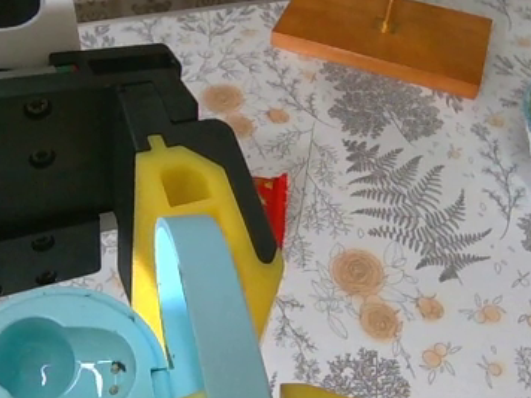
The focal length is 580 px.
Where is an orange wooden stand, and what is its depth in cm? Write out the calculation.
Pixel: (433, 48)
Edge pixels: (287, 7), (484, 60)
Apparent span = sqrt((484 - 287)^2 + (60 - 7)^2) = 204 px
Physical span: about 20.9 cm
Depth = focal length * physical span / apparent span = 580 * 20.9 / 204 = 59.4 cm
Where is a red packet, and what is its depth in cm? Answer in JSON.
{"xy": [273, 190], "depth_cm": 46.3}
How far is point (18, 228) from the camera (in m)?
0.154
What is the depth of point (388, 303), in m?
0.421
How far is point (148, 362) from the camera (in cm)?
10.4
